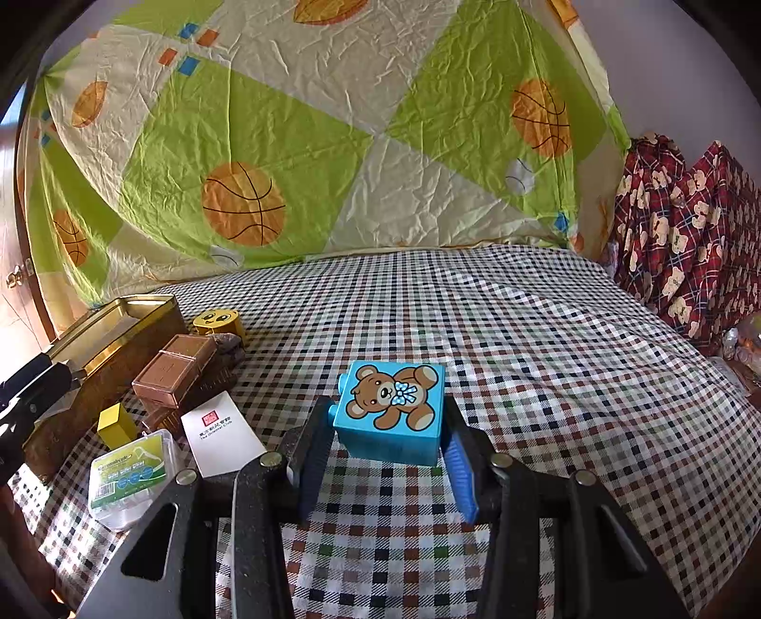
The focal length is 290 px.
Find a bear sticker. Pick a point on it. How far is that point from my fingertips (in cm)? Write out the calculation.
Where the fingertips would meet: at (386, 408), depth ≈ 12.9 cm
Bear sticker: at (379, 392), depth ≈ 10.5 cm
Forward = object depth − fingertip depth = 10.5 − 12.9 = -2.4 cm
Right of the fingertips ≈ -0.3 cm
Down from the fingertips ≈ -1.3 cm
Straight-line distance = √(forward² + right² + down²) = √((-2.4)² + (-0.3)² + (-1.3)²) = 2.7 cm
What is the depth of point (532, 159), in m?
0.408
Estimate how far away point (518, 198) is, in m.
0.447
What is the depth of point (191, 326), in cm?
32.9
